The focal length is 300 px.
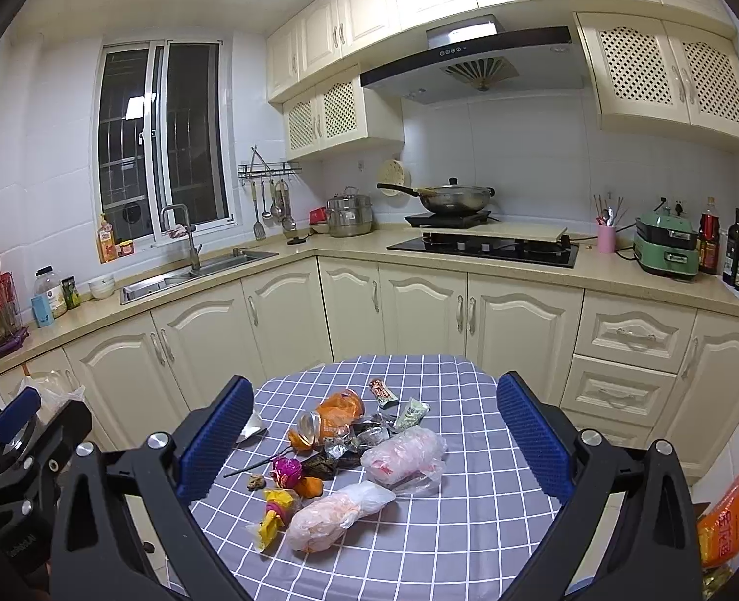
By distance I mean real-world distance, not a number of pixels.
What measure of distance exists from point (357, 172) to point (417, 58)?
3.518 ft

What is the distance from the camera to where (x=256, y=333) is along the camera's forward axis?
1342 mm

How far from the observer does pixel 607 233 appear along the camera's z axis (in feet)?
2.995

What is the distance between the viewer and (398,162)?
64.66 inches

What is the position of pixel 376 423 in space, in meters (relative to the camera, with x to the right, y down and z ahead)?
(0.009, 0.174, 0.403)

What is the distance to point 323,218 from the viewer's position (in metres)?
1.952

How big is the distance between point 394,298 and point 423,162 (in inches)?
33.53

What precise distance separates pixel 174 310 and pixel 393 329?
3.077 ft

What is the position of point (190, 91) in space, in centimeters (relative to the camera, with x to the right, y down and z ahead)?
(-115.6, -132.0, 133.1)

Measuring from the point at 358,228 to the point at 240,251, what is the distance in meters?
0.726

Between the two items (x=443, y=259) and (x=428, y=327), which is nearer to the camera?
(x=443, y=259)

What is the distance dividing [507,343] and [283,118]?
197.0 cm

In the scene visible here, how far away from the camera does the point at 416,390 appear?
51.1 cm

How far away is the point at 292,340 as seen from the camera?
1.500 meters

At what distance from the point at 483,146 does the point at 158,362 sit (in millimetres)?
1788

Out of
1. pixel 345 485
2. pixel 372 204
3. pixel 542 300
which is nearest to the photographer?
pixel 345 485

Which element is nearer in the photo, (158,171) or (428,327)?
(428,327)

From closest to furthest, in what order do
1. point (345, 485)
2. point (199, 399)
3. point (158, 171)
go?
point (345, 485), point (199, 399), point (158, 171)

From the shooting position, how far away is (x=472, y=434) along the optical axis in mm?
391

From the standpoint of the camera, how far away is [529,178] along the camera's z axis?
1.208 m

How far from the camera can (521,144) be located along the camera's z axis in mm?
1165

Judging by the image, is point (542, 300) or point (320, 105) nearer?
point (542, 300)

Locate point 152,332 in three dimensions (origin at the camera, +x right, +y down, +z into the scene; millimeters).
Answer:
(-860, 132, 967)
